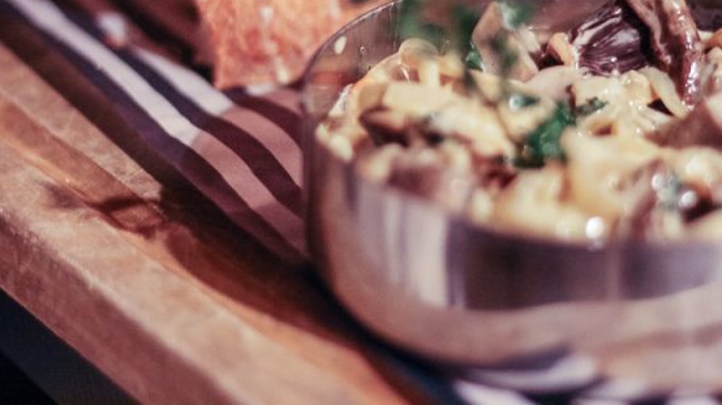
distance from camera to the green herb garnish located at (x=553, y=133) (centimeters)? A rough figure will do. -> 39 cm.
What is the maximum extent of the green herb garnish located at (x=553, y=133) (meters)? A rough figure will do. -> 0.02 m.
